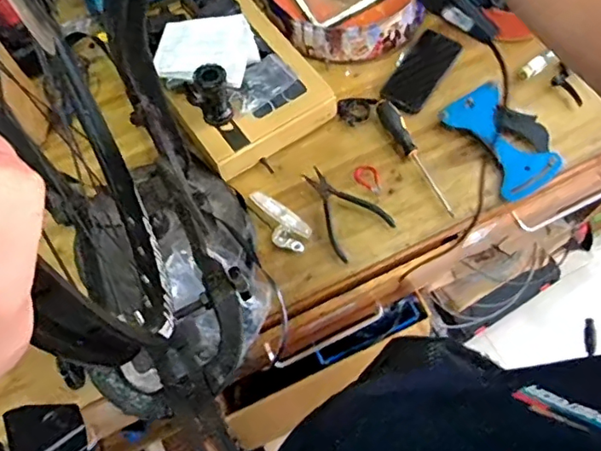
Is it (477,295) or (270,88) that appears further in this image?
(477,295)

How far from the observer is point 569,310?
151.2 cm

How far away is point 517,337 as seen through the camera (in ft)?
5.13

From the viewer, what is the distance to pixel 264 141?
86.6 centimetres

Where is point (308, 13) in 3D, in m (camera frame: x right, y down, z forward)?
(0.014, -0.371, 0.935)

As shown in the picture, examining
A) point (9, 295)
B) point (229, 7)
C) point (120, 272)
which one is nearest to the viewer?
point (9, 295)

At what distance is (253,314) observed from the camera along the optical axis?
723 millimetres

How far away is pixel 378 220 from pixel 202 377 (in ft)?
1.59

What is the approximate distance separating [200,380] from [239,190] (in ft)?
1.55

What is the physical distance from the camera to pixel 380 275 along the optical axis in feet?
2.67

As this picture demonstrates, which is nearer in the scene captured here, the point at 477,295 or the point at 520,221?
the point at 520,221

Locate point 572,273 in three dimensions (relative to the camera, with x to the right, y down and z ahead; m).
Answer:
(0.777, 0.137, 1.503)

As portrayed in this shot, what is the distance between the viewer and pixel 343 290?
0.80 meters

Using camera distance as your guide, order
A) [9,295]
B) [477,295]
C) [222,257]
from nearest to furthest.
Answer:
1. [9,295]
2. [222,257]
3. [477,295]

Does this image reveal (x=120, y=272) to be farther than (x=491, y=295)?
No

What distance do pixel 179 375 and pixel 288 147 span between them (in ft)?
1.80

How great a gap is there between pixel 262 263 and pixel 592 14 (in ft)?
1.83

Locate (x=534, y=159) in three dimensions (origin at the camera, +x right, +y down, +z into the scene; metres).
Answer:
(0.380, -0.108, 0.855)

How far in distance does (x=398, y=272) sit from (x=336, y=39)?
401mm

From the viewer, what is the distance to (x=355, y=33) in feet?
2.90

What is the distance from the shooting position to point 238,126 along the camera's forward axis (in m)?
0.85

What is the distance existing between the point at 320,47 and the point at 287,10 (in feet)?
0.29

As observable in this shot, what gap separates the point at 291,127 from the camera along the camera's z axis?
0.88 meters
